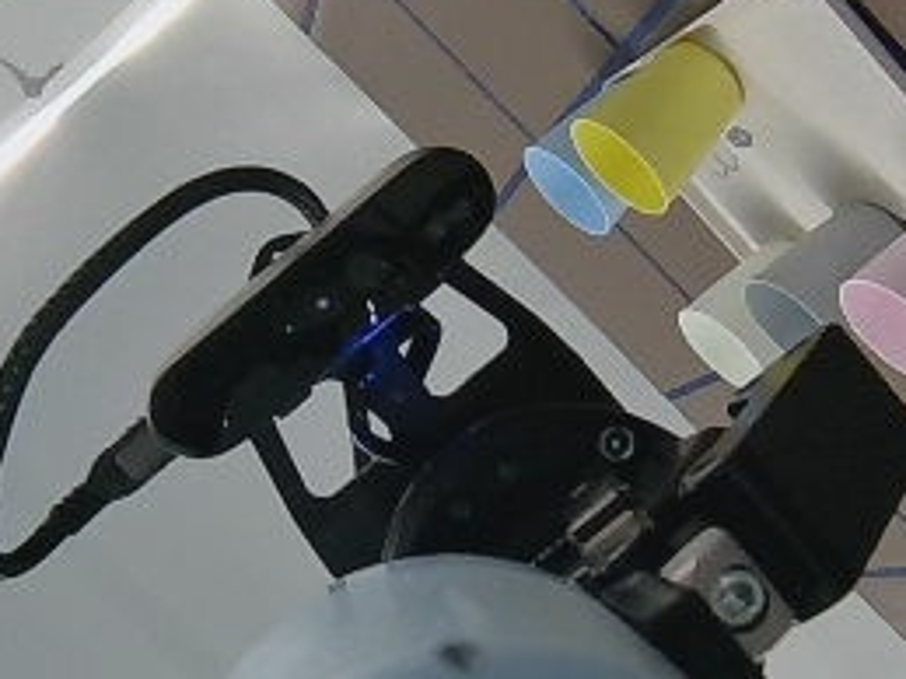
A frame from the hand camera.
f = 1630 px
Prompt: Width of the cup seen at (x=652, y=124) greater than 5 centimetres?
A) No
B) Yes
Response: B

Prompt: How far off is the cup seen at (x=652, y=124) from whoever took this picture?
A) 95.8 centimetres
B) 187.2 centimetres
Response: A

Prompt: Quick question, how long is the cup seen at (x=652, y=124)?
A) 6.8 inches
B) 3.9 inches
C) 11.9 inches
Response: B

